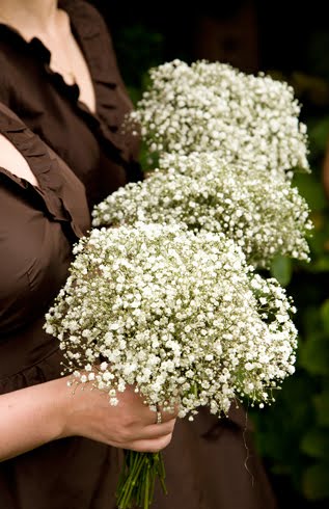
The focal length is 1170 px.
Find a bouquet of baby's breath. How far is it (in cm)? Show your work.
Position in the image: (217, 204)
Edge pixels: (107, 197), (310, 222)
Size in the image = sqrt((310 - 107)**2 + (222 - 197)**2) = 205 px
Actual size ~ 22.7 cm
Depth = focal length * actual size / size in the image = 1170 * 22.7 / 205 = 129.6 cm
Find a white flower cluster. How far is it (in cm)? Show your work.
Position in the image: (173, 319)
Edge pixels: (61, 290), (294, 350)
Size in the image = sqrt((294 - 61)**2 + (350 - 290)**2) = 241 px
Actual size ~ 22.3 cm
Depth = focal length * actual size / size in the image = 1170 * 22.3 / 241 = 108.3 cm
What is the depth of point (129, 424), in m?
1.144
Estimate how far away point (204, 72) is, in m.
1.493
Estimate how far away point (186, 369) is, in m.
1.091
